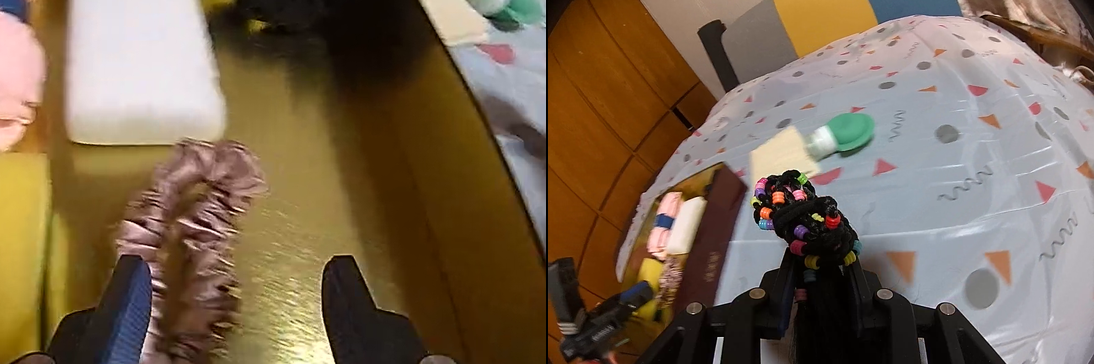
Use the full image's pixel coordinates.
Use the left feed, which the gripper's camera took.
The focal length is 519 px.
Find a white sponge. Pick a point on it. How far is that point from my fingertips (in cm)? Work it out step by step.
Where the fingertips would meet: at (234, 266), depth ≈ 13.1 cm
White sponge: at (142, 56), depth ≈ 19.5 cm
Forward = object depth − fingertip depth = 19.5 − 13.1 = 6.4 cm
Right of the fingertips ≈ -3.6 cm
Down from the fingertips ≈ -6.3 cm
Total distance = √(forward² + right² + down²) = √(6.4² + (-3.6)² + (-6.3)²) = 9.7 cm
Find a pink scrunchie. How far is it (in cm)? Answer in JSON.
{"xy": [183, 241], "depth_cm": 15.8}
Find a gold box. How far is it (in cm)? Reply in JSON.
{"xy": [449, 181], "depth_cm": 18.8}
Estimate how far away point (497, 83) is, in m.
0.291
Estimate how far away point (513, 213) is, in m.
0.152
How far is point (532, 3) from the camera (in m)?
0.334
